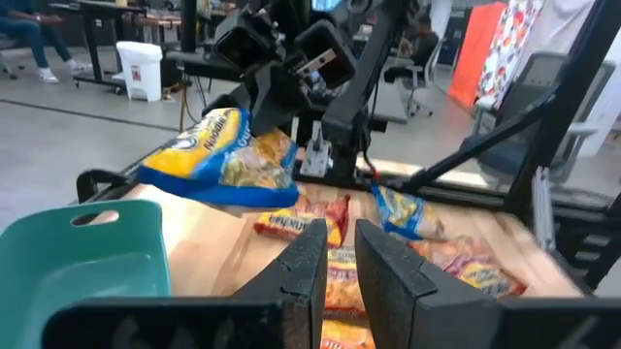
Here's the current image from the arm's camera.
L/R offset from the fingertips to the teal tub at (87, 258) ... left by 28.6cm
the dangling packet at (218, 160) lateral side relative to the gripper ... left
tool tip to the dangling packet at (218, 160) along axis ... 13.5cm
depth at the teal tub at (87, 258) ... 38.0cm
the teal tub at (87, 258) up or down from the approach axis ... down
